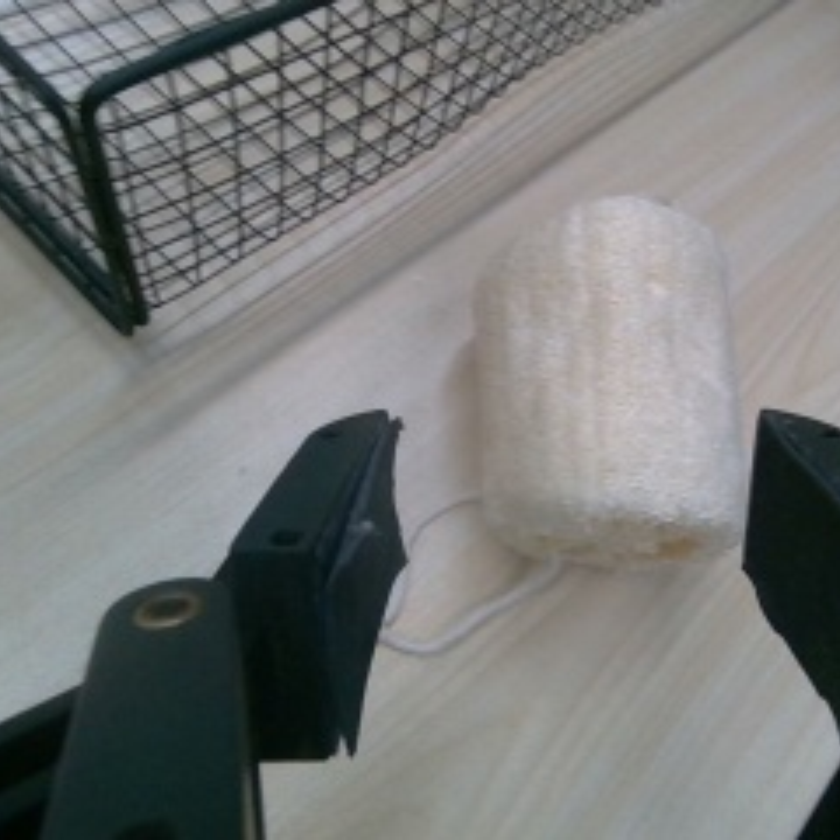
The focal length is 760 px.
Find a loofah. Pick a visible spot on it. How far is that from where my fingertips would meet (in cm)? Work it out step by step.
Where the fingertips would meet: at (565, 470), depth ~ 11.4 cm
Loofah: at (617, 400), depth ~ 16.3 cm
Ahead = object depth - fingertip depth = 16.3 - 11.4 = 4.9 cm
Right of the fingertips ~ 1.5 cm
Down from the fingertips ~ -1.2 cm
Straight-line distance = sqrt(ahead**2 + right**2 + down**2) = sqrt(4.9**2 + 1.5**2 + (-1.2)**2) = 5.3 cm
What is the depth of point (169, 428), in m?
0.194
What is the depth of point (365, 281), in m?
0.229
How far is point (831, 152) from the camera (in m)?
0.316
